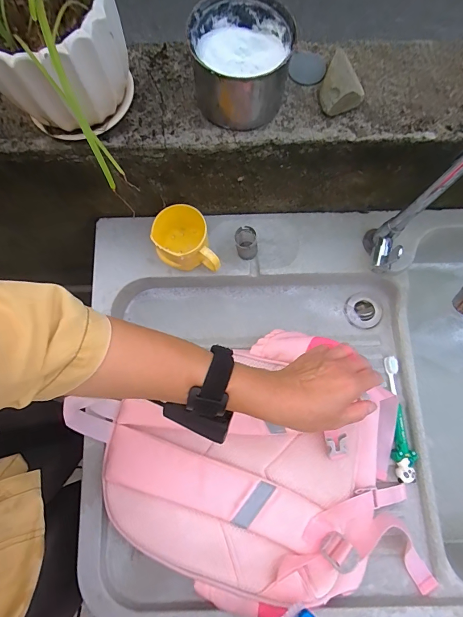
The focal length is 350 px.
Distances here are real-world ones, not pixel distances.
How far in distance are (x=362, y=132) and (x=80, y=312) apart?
13.86 inches

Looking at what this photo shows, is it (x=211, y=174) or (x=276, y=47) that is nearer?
(x=276, y=47)

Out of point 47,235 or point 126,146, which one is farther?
point 47,235

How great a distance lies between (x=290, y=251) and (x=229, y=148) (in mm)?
182

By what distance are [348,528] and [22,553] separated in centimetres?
36.4

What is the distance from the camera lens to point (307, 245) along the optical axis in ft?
1.725

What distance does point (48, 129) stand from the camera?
0.366 m

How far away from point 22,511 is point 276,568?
0.294 metres

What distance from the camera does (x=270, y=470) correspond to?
17.71 inches

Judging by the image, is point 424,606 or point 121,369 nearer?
point 121,369

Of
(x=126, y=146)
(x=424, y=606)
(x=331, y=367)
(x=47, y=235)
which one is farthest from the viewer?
(x=47, y=235)

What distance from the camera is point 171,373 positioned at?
0.994 feet

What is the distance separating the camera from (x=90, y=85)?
332 millimetres

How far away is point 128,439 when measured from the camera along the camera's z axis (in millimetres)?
451

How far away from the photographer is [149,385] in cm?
30.2

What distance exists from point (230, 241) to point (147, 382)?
28.7cm

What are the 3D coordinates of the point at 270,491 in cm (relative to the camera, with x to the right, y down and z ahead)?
(5.0, 23.2, 43.9)

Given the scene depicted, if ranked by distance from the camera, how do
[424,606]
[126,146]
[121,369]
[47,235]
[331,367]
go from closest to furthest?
[121,369] → [331,367] → [126,146] → [424,606] → [47,235]

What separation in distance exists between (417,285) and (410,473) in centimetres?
33.5

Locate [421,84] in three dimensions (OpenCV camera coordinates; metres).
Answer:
(0.219, -0.259, 0.406)

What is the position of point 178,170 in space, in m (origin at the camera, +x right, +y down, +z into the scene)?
(-0.065, -0.169, 0.431)

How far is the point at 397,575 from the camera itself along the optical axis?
0.456 m

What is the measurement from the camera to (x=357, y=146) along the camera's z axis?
40.1 cm
